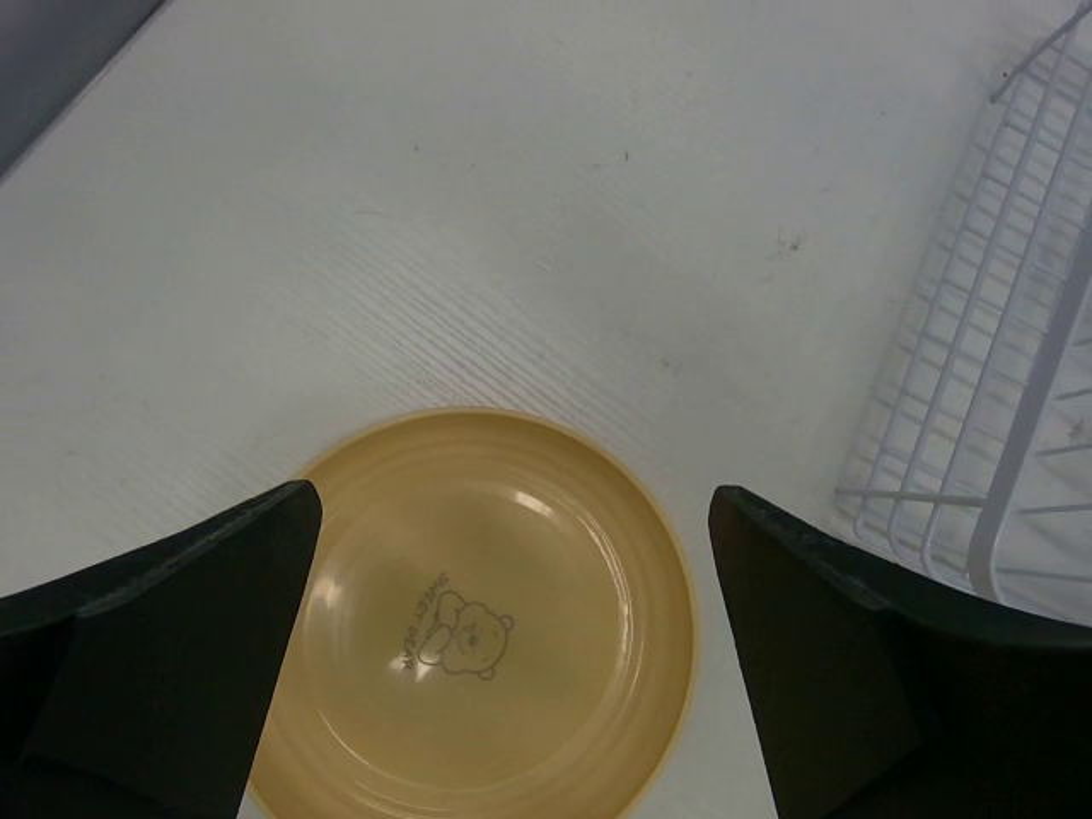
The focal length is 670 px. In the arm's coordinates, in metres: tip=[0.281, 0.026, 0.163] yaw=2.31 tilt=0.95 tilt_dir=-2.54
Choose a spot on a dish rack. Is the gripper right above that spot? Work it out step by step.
Dish rack: at (1014, 348)
Where the gripper would land: (460, 477)
Error right in the image ≈ 0.289 m
Error up in the image ≈ 0.067 m
Image right, in the arm's axes = (cos(yaw), sin(yaw)) = (cos(2.31), sin(2.31)) = (-0.674, 0.739)
Image up, in the arm's axes = (-sin(yaw), cos(yaw)) = (-0.739, -0.674)
Move = error right × image right + error up × image up = 0.289 × (-0.674, 0.739) + 0.067 × (-0.739, -0.674) = (-0.244, 0.168) m
Goal = tip + move = (0.281, 0.026) + (-0.244, 0.168) = (0.037, 0.194) m
Length of the move = √((-0.244)² + 0.168²) = 0.296 m
Lined up (within 0.02 m)? 0.296 ≥ 0.02, so no
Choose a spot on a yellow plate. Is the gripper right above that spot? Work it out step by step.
Yellow plate: at (490, 657)
Where the gripper would land: (460, 477)
Error right in the image ≈ 0.014 m
Error up in the image ≈ -0.079 m
Image right, in the arm's axes = (cos(yaw), sin(yaw)) = (cos(2.31), sin(2.31)) = (-0.674, 0.739)
Image up, in the arm's axes = (-sin(yaw), cos(yaw)) = (-0.739, -0.674)
Move = error right × image right + error up × image up = 0.014 × (-0.674, 0.739) + (-0.079) × (-0.739, -0.674) = (0.049, 0.064) m
Goal = tip + move = (0.281, 0.026) + (0.049, 0.064) = (0.330, 0.090) m
Length of the move = √(0.049² + 0.064²) = 0.081 m
Lined up (within 0.02 m)? 0.081 ≥ 0.02, so no
